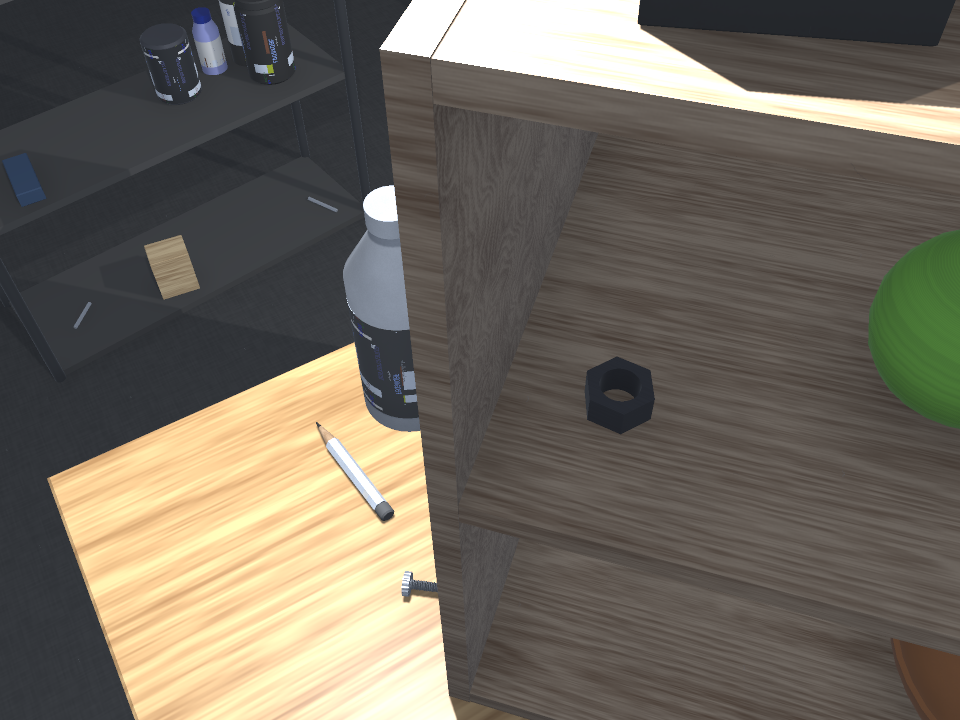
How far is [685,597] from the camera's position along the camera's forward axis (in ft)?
1.765

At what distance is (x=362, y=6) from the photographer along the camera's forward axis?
239.2cm

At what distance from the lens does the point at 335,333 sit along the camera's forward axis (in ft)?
5.524

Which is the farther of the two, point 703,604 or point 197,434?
point 197,434

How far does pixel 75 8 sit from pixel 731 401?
2.487m

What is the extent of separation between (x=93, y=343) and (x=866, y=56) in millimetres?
1639

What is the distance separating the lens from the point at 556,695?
1.651 ft

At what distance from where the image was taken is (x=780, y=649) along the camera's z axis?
1.698ft

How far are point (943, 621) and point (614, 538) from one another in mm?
115

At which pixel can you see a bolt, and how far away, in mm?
(416, 584), 549 mm

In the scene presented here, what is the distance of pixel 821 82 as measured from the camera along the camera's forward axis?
203 millimetres

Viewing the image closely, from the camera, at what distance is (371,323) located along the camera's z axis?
0.553m

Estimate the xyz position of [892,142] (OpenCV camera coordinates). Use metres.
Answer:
(0.084, -0.044, 0.193)

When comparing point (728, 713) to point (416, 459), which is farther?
point (416, 459)

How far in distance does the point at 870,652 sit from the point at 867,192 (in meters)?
0.248

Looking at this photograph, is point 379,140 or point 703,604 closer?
point 703,604

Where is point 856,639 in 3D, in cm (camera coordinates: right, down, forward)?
(20.7, 15.4, 52.1)

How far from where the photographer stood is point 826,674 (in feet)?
1.668
